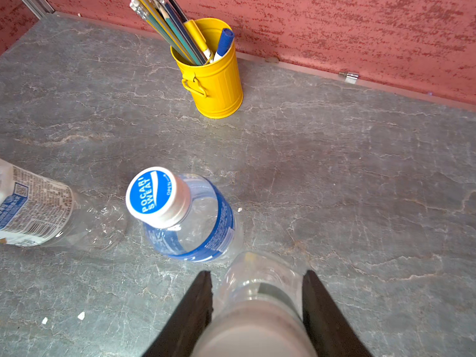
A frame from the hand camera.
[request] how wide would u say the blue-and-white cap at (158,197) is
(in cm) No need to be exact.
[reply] Somewhere near 4cm.
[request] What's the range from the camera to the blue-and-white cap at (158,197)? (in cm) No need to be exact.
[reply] Somewhere near 12cm.
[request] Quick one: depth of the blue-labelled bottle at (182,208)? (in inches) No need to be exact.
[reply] Depth: 5in.
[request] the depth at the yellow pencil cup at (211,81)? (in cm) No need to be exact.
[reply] It's 31cm away.
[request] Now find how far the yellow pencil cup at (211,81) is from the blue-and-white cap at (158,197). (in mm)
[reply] 233mm or so.
